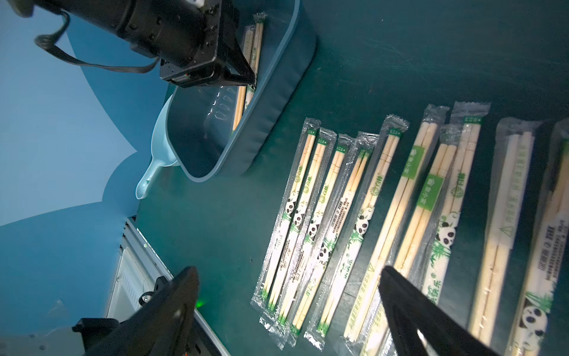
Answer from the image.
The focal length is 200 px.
[INFO] end effector approach offset of the solid green label at <418, 151>: 10.2 cm
[INFO] the solid green label at <418, 151> horizontal offset from tool tip: Right: 11.6 cm
[INFO] EE vertical move in image to aim at the solid green label at <418, 151>: Up
